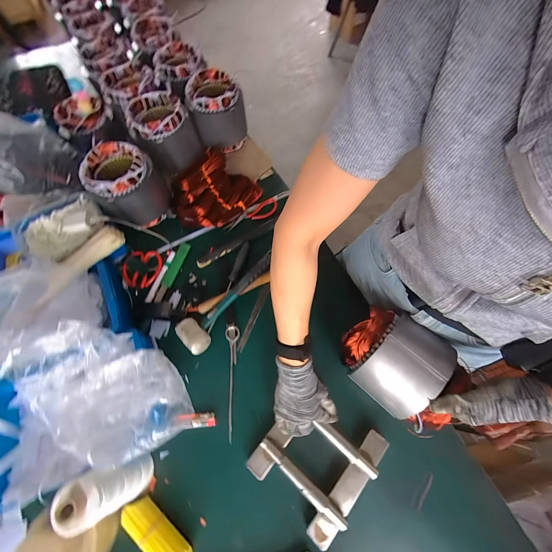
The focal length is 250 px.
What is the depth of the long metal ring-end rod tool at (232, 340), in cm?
53.2
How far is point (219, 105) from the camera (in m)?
0.659
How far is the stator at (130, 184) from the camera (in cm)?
62.7
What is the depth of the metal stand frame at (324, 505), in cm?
45.0
